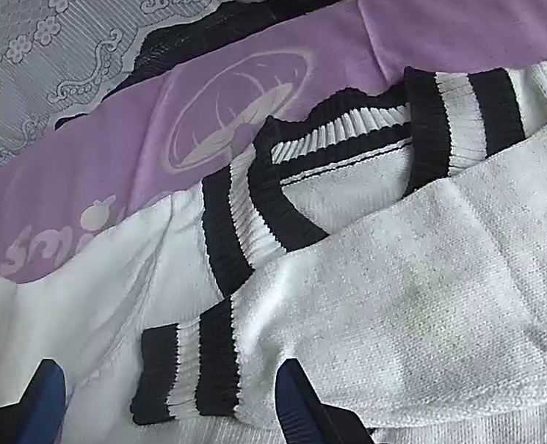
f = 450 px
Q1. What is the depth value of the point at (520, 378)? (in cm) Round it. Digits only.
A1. 14

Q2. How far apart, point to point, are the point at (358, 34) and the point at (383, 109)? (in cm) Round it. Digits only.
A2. 9

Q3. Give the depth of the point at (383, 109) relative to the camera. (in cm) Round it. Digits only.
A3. 29

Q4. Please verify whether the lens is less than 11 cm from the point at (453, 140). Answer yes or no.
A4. No.

